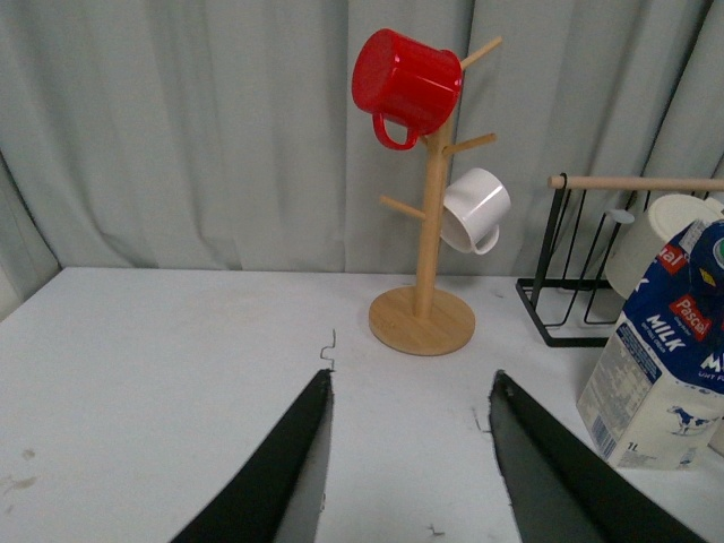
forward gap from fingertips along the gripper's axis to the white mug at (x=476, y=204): 0.363 m
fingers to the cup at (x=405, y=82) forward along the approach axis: 0.302 m
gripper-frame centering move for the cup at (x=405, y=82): right by 0.025 m and up by 0.027 m
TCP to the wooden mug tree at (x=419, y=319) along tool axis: 0.353 m
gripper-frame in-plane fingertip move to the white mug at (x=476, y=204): right by 0.110 m and down by 0.097 m
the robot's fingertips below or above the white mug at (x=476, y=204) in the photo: below
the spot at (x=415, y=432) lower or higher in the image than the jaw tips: lower
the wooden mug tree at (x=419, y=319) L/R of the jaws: right
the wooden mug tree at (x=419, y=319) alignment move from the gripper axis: right by 0.058 m and down by 0.235 m
